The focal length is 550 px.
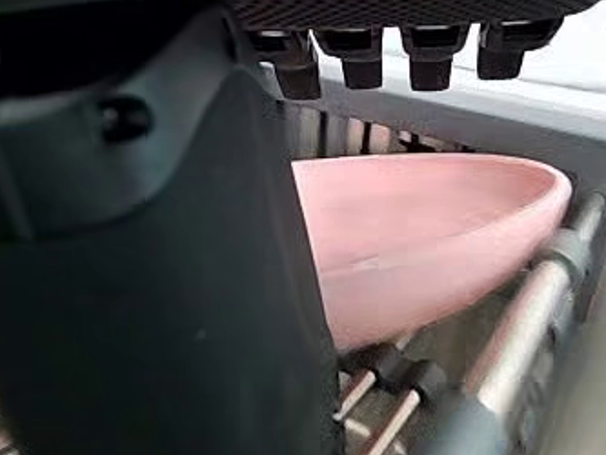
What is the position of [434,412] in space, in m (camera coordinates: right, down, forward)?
(0.020, 0.027, 0.082)

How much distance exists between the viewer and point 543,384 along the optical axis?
10.1 centimetres

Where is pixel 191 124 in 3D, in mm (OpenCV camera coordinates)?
(-10, -9, 50)

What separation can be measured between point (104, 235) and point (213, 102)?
0.016 meters

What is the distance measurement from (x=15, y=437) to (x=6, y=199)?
0.024 metres

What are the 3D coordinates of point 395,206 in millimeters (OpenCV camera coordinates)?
(38, -9, 223)

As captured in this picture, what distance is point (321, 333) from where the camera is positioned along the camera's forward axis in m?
0.074

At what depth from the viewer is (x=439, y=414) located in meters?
0.080

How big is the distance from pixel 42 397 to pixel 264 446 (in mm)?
22

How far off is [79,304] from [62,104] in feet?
0.055

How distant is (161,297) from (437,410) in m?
0.050

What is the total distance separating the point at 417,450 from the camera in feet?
0.246

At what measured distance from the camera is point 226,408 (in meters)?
0.058

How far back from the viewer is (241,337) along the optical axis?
0.188 feet

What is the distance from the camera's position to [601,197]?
7.51 inches

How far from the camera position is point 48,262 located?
48 millimetres

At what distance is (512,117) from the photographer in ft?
0.705

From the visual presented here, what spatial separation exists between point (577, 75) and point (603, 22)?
35 millimetres
